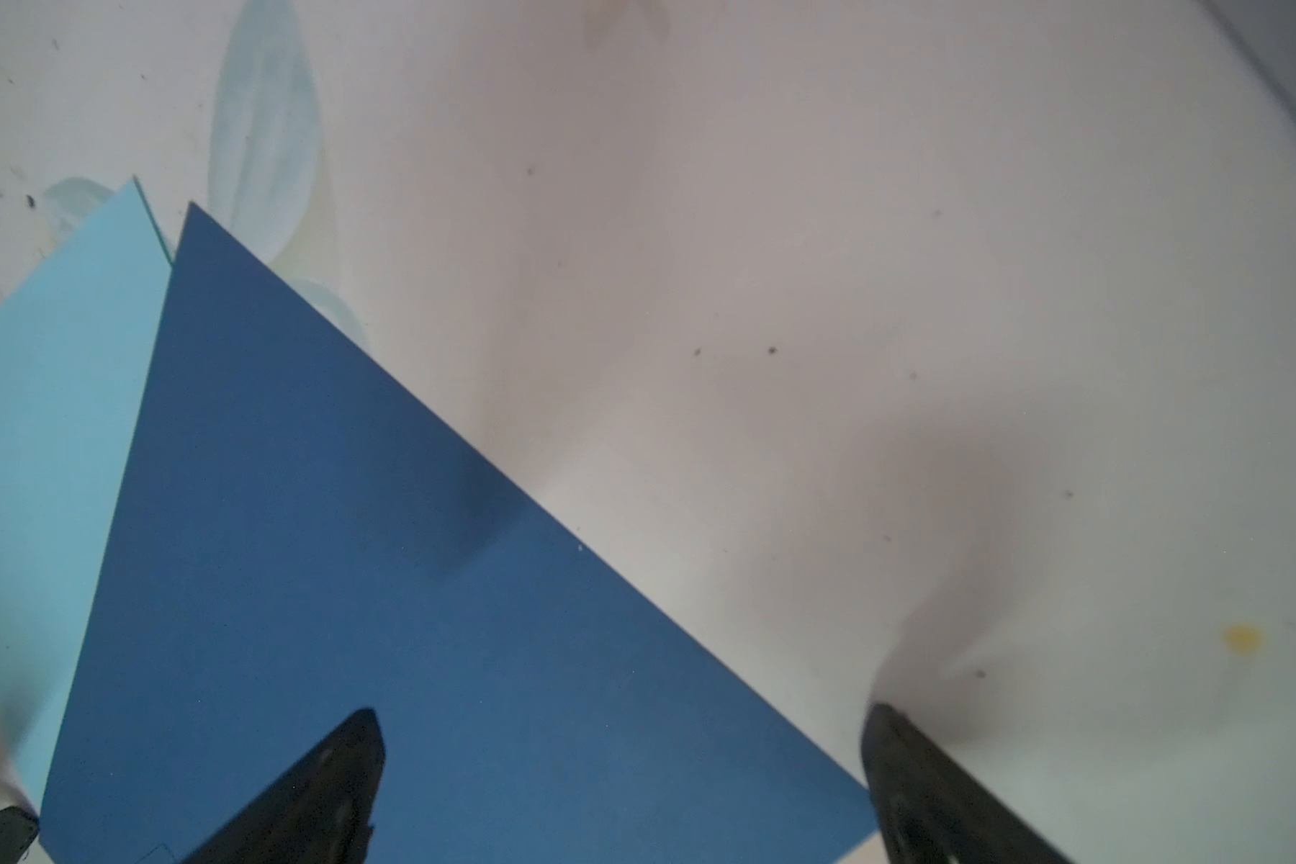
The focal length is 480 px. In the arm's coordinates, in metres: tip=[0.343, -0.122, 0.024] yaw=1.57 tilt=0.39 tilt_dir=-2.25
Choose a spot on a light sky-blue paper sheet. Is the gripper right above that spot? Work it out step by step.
Light sky-blue paper sheet: pixel (45, 373)
Spot straight below the gripper: (650, 663)
Offset right in the picture: about -0.211 m
Offset up in the picture: about 0.059 m
Picture right, in the arm's axes = (cos(yaw), sin(yaw)) = (cos(1.57), sin(1.57)) = (0.001, 1.000)
Picture up, in the arm's axes = (-sin(yaw), cos(yaw)) = (-1.000, 0.001)
Move = offset right * picture right + offset up * picture up = -0.211 * (0.001, 1.000) + 0.059 * (-1.000, 0.001) = (-0.059, -0.211) m
Target = tip + move = (0.343, -0.122) + (-0.059, -0.211) = (0.284, -0.333) m
Distance to move = sqrt((-0.059)^2 + (-0.211)^2) = 0.219 m
Lined up (within 0.02 m)? 0.219 >= 0.02, so no
